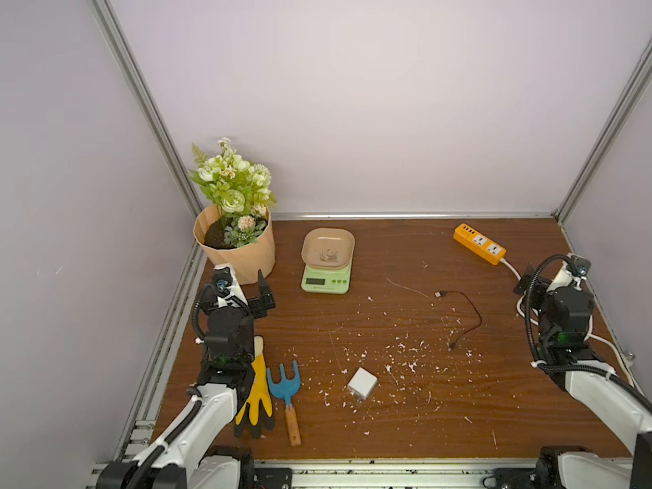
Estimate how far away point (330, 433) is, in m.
0.822
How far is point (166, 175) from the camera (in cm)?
108.8
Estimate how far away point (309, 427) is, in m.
0.828
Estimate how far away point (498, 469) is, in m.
0.768
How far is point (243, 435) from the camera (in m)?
0.812
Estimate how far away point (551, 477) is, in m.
0.665
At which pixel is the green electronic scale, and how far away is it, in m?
(316, 280), 1.063 m
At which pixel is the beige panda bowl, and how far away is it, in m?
(323, 248), 1.103 m
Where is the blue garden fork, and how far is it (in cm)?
(284, 386), 87.2 cm
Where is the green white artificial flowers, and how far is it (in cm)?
(241, 196), 91.4 cm
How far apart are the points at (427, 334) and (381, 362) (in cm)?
14.3
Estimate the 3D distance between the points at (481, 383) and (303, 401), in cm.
41.9
